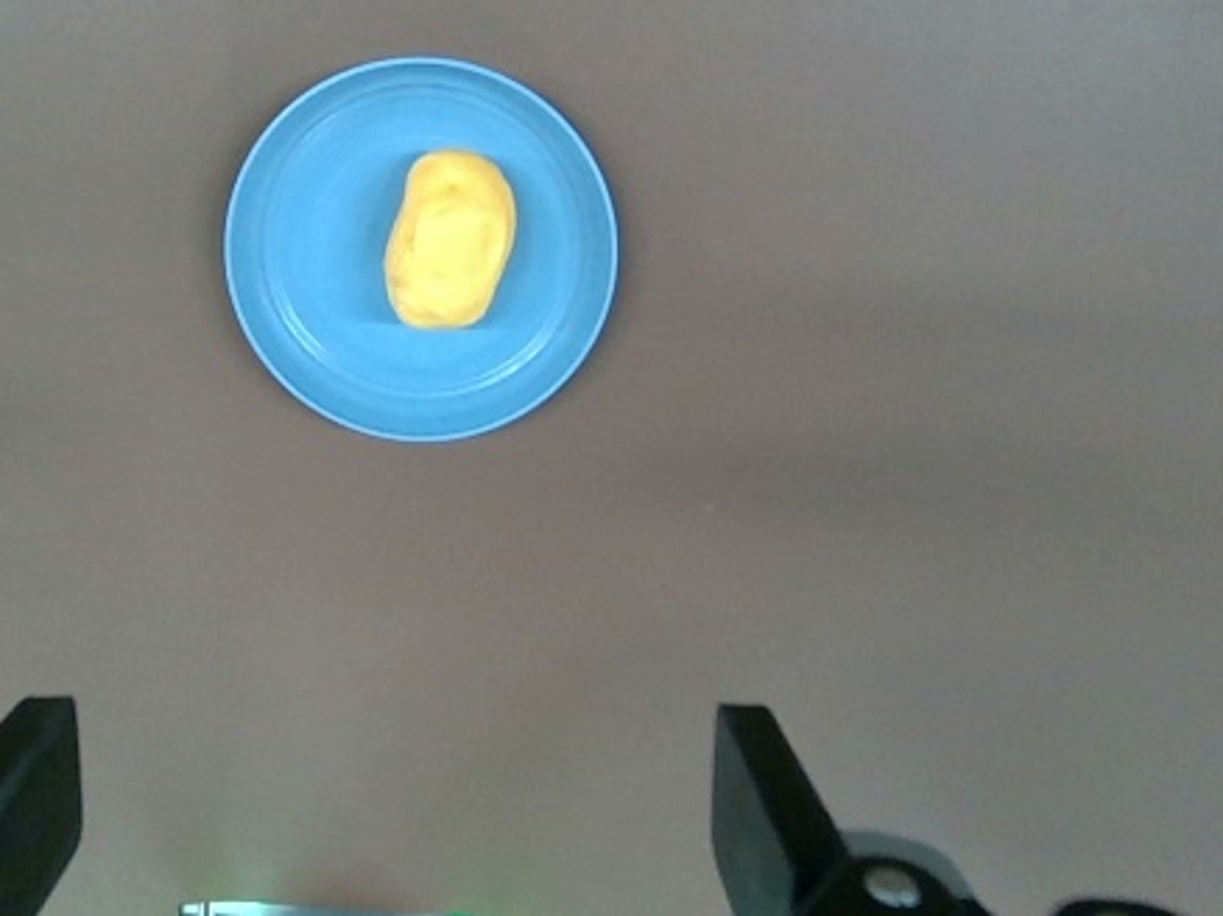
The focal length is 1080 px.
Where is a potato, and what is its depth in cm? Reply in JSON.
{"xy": [450, 244], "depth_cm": 51.0}
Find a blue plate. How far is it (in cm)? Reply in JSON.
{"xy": [319, 188], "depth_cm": 55.0}
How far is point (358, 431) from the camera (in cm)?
59.4
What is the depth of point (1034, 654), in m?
0.636
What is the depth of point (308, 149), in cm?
54.2
